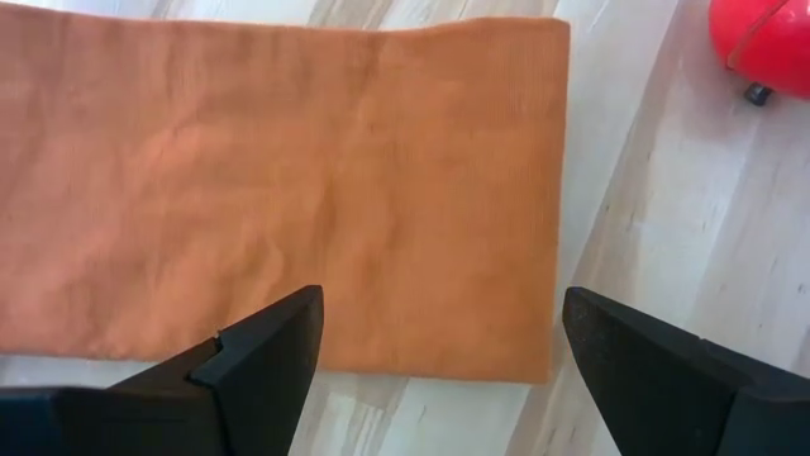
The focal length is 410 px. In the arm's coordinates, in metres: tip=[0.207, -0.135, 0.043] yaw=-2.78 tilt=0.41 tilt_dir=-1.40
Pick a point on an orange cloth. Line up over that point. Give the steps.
Orange cloth: at (280, 177)
Spot straight below the gripper: (430, 292)
Offset right in the image ≈ -0.054 m
Offset up in the image ≈ 0.041 m
Image right, in the arm's axes = (cos(yaw), sin(yaw)) = (cos(-2.78), sin(-2.78)) = (-0.935, -0.354)
Image up, in the arm's axes = (-sin(yaw), cos(yaw)) = (0.354, -0.935)
Move = offset right × image right + offset up × image up = -0.054 × (-0.935, -0.354) + 0.041 × (0.354, -0.935) = (0.065, -0.019) m
Target = tip + move = (0.207, -0.135) + (0.065, -0.019) = (0.272, -0.154) m
Distance to move = √(0.065² + (-0.019)²) = 0.068 m
Already lined up (within 0.02 m)? 0.068 ≥ 0.02, so no
